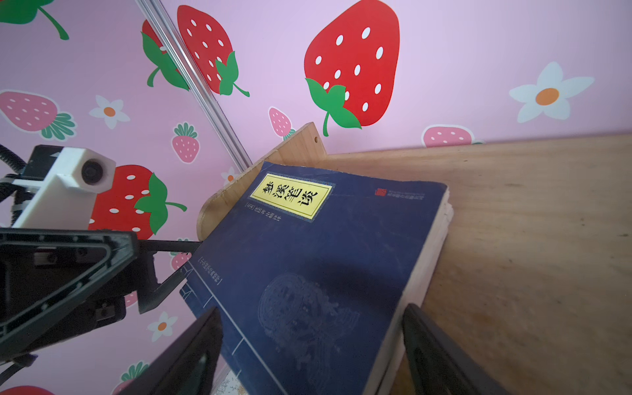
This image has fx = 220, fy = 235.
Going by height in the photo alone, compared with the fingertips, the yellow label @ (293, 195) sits higher.
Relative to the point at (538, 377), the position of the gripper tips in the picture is higher.
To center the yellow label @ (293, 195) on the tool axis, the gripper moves 14 millimetres left and 2 millimetres up.
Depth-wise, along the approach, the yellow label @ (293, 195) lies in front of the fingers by 103 millimetres.
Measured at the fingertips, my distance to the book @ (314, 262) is 42 millimetres.
